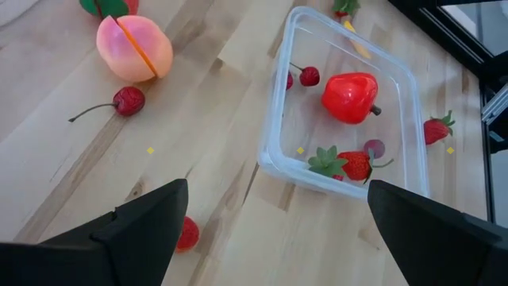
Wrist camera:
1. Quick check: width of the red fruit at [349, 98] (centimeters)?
5.3 centimeters.
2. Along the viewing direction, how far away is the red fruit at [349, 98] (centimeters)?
27.1 centimeters.
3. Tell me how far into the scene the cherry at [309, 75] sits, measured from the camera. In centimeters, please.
28.7 centimeters.
